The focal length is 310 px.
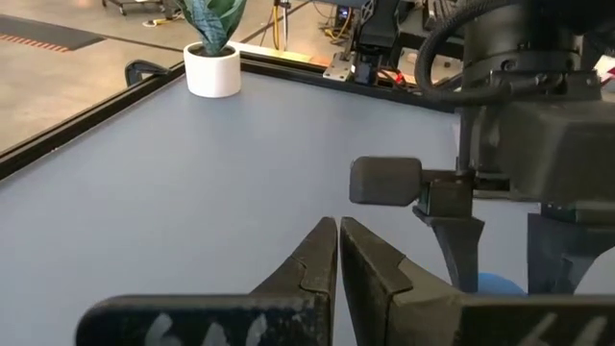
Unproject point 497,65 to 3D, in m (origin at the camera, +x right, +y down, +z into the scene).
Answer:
(0.095, -0.056, 0.157)

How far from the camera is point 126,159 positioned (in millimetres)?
408

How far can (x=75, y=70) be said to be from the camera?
8.023ft

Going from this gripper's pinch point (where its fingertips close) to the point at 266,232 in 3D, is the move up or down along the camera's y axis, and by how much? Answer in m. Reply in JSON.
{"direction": "down", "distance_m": 0.042}

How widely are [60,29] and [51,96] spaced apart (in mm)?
1578

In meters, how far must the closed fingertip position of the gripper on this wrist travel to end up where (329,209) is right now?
0.267

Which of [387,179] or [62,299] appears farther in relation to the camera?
[62,299]

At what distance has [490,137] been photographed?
157mm

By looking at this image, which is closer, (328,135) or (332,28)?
(328,135)

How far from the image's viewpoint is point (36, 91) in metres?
2.132

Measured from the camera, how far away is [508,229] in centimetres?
37.9

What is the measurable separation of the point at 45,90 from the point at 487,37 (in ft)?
9.305

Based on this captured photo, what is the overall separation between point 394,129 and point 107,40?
349.9cm

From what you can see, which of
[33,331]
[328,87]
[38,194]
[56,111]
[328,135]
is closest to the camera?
[33,331]

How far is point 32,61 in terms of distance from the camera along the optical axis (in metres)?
2.485

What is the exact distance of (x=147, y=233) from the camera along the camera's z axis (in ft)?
1.051

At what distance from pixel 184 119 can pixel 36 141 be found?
0.187 m

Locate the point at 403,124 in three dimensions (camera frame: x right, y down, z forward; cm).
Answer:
(16.8, -9.3, 56.4)

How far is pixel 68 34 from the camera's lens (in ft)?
9.980

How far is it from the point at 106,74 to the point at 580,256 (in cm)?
300.6

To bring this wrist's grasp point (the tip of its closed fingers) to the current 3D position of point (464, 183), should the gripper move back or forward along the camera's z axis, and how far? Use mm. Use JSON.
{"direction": "forward", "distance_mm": 53}

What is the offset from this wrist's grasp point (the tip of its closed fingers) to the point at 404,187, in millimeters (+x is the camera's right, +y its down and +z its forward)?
(39, -13, 52)

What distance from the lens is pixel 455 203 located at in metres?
0.164

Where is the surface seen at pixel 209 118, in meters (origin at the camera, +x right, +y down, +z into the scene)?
(-0.164, -0.094, 0.509)

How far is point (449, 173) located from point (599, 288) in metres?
0.301

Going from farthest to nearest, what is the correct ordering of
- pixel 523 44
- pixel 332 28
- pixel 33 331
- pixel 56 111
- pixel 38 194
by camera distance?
pixel 332 28, pixel 56 111, pixel 38 194, pixel 33 331, pixel 523 44

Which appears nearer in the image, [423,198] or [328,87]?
[423,198]
